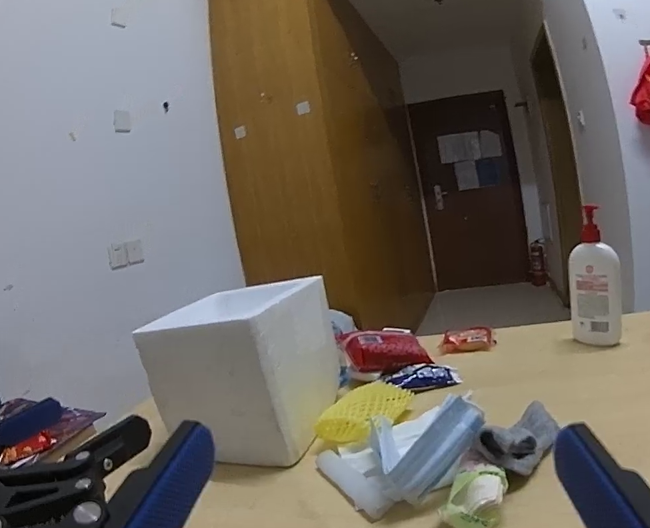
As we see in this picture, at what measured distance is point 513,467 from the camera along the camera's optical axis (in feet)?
0.86

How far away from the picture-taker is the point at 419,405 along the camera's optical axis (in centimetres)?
45.3

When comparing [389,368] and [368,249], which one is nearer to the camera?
[389,368]

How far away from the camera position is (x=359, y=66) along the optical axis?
2577 mm

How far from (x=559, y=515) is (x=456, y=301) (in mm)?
3697

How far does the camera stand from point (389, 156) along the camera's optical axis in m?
3.03

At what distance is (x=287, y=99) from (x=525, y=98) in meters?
2.65

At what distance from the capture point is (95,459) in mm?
147

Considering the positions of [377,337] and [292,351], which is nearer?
[292,351]

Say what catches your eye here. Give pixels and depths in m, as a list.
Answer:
- sock (523, 441): 0.281 m

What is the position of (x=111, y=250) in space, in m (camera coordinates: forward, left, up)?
(1.362, 0.792, 0.068)

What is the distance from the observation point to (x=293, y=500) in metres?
0.32

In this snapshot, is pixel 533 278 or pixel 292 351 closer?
pixel 292 351

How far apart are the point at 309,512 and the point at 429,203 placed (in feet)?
13.62

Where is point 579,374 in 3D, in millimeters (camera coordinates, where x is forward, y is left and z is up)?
(416, -308, -131)

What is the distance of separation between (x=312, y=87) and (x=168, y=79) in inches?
27.48

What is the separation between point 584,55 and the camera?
1.47 meters

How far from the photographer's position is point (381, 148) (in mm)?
2866
